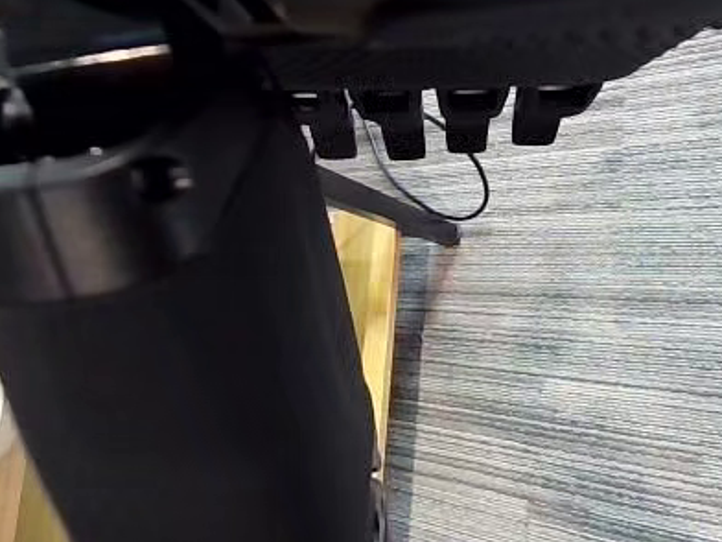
Checking: how far is the surface at (638, 448) from my camera right now? A rough figure will do.
It's about 528 mm away.
Tell me how far into the scene the surface at (687, 526) sits, measured from the camera. A rough figure will do.
It's roughly 499 mm from the lens.
From the camera, how far is the surface at (91, 539)? A rough figure will do.
The depth is 53 mm.
Does the surface at (693, 275) appear deeper in the image than the surface at (522, 216)?
No.
What depth would a depth sensor at the camera report for the surface at (347, 365)? A rough figure will do.
69 mm from the camera.
What's the spatial distance between the surface at (687, 526) and the surface at (91, 539)? A rough figure will do.
586 mm
Estimate how far from the lens the surface at (625, 192) is. A rough figure will do.
That's 557 mm.
